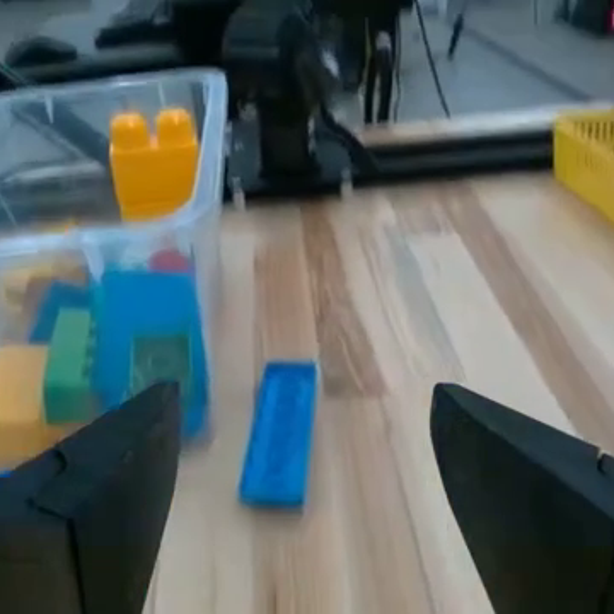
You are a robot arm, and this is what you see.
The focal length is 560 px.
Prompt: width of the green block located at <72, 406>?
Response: My estimate is 2.3 centimetres.

